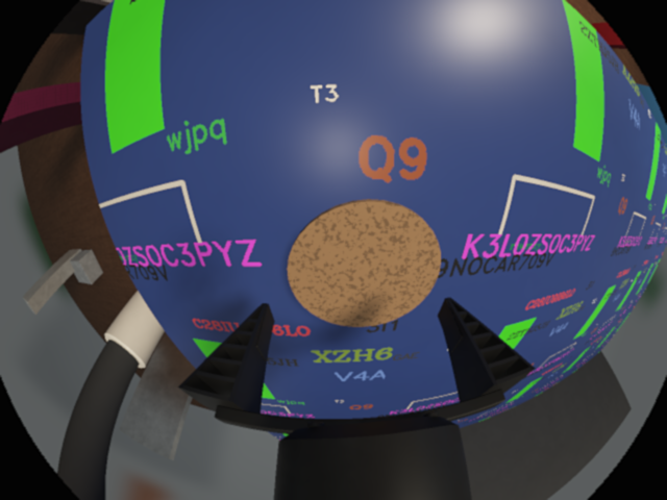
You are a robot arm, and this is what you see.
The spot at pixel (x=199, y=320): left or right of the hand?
left
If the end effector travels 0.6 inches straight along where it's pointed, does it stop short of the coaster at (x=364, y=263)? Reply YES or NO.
YES
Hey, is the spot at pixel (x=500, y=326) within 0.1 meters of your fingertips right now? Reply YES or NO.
NO
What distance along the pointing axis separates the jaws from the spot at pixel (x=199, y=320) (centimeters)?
3.6 centimeters
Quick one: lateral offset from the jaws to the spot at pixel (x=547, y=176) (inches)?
right: 5.7 inches
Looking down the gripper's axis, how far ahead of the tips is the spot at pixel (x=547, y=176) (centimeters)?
4.5 centimeters
